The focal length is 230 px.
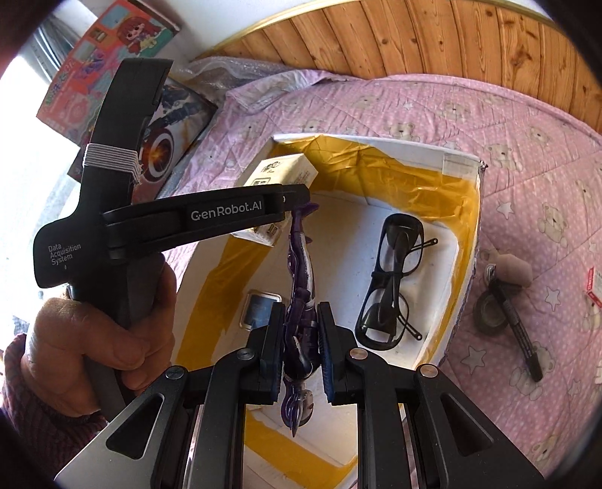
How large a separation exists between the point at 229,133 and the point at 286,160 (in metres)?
0.465

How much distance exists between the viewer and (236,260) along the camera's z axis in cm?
27.0

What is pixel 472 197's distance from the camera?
158 mm

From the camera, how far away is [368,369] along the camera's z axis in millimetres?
67

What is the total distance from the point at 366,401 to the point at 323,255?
241 mm

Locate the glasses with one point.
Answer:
(391, 278)

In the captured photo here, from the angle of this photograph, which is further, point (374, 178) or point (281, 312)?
point (374, 178)

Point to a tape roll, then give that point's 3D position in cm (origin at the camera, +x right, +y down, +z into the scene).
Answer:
(489,312), at (19.6, 6.5, 17.0)

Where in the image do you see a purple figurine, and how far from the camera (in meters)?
(299, 301), 0.105 meters

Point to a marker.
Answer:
(517, 327)

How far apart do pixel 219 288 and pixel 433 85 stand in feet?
1.789

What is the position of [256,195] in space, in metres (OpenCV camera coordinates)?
(-0.018, -0.023, 0.097)

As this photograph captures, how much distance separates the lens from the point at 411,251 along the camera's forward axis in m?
0.228

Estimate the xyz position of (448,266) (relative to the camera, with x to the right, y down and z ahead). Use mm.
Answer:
(163, 18, 214)

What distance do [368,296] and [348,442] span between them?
16.9 cm

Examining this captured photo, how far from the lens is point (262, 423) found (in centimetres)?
20.6

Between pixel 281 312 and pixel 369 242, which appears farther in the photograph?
pixel 369 242

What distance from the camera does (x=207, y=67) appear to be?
49.5 cm

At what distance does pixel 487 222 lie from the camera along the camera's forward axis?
20.9cm

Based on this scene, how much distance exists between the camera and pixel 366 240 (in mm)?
273
